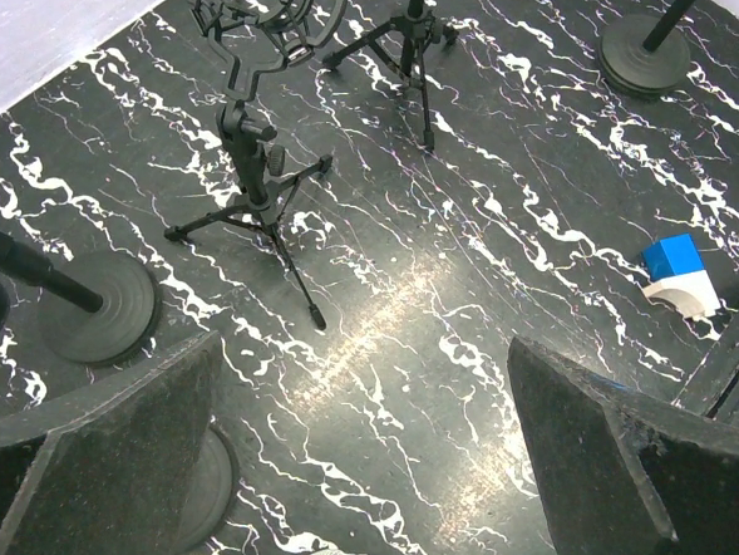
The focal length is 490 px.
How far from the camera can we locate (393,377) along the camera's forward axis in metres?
0.46

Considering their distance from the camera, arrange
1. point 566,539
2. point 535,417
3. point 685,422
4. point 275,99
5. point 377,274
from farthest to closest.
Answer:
point 275,99, point 377,274, point 535,417, point 566,539, point 685,422

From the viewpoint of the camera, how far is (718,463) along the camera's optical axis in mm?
61

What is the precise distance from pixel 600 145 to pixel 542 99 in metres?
0.08

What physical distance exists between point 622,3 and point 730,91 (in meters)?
0.17

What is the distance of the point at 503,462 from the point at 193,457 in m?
0.37

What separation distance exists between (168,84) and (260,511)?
45.1cm

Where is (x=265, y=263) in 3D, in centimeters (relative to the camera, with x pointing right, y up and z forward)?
(-10.2, 1.4, 48.4)

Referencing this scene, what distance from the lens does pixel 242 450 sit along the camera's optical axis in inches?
16.89

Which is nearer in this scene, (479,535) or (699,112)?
(479,535)

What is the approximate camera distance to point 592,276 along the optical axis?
0.49m

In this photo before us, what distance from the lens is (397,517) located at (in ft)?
1.37

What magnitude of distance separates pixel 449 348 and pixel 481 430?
0.08 meters

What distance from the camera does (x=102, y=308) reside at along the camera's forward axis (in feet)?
1.46

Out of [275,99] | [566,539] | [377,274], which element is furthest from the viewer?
[275,99]

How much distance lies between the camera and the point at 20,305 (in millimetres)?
459

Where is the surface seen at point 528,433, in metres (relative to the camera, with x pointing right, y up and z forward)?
(0.043, -0.043, 0.133)

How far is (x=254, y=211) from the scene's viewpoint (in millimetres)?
413

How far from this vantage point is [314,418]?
44.0 centimetres

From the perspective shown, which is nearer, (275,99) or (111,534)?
(111,534)

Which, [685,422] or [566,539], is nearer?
[685,422]

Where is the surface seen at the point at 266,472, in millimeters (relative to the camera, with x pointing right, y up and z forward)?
(-90, -170, 424)

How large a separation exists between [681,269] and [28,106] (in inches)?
27.32
